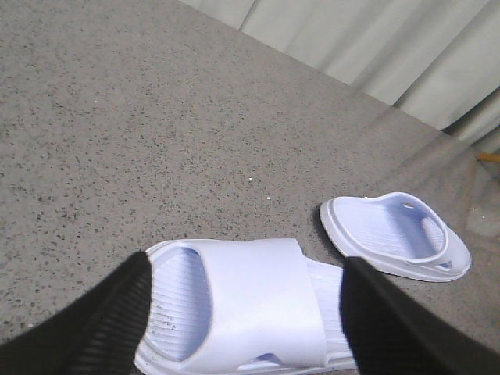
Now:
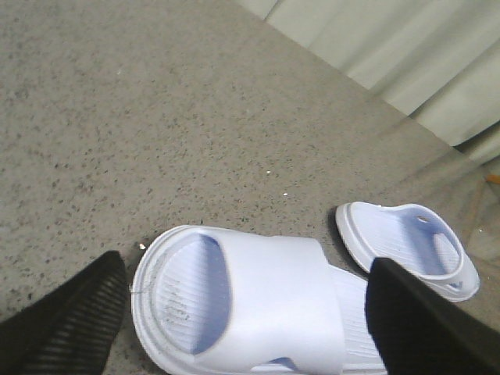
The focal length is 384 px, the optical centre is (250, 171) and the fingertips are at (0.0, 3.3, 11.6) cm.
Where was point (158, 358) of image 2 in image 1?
[146, 368]
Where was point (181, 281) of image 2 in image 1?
[165, 294]
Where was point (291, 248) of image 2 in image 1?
[269, 249]
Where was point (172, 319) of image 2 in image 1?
[158, 330]
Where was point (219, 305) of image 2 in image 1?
[205, 313]
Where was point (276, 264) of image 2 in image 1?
[255, 266]
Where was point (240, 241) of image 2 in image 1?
[220, 249]
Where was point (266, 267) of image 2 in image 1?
[245, 271]
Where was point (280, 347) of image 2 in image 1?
[262, 344]
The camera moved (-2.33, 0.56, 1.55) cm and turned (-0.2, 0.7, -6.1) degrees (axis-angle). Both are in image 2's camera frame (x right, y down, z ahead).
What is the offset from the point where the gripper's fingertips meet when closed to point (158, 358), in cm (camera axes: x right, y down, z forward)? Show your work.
Same point in image 1: (146, 368)
Lens distortion: small
Corrected for the turn = (146, 368) rotated by (0.2, -0.7, 6.1) degrees = (121, 355)
Shift in x = 121 - 158 = -37 px
Pixels from centre = 121 - 250 = -129 px
Depth = (focal length × move right - pixels from centre × move ahead) / shift = (384 × (-2.33) - (-129) × 1.55) / (-37) = (-894.72 - (-199.95)) / (-37) = -694.77 / (-37) = 18.8 cm
Right of the camera ≈ -4.4 cm
Down from the camera ≈ 9.0 cm
From the fingertips = (right, down, depth) - fingertips = (-4.4, 9.0, 18.8) - (0.0, 3.3, 11.6) = (-4.4, 5.7, 7.2) cm
Between the fingers? no
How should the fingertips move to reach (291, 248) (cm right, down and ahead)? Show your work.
Same point in image 1: (269, 249)
Lens distortion: small
Corrected for the turn = (269, 249) rotated by (0.2, -0.7, 6.1) degrees = (256, 249)
Shift in x = 256 - 291 = -35 px
Pixels from centre = 256 - 250 = 6 px
Depth = (focal length × move right - pixels from centre × move ahead) / shift = (384 × (-2.33) - 6 × 1.55) / (-35) = (-894.72 - 9.3) / (-35) = -904.02 / (-35) = 25.8 cm
Right of the camera = (x - centre x) × depth / focal length = (291 - 250) × 25.8 / 384 = 2.8 cm
Down from the camera = (y - centre y) × depth / focal length = (248 - 171) × 25.8 / 384 = 5.2 cm
From the fingertips = (right, down, depth) - fingertips = (2.8, 5.2, 25.8) - (0.0, 3.3, 11.6) = (2.8, 1.9, 14.2) cm
Between the fingers? no
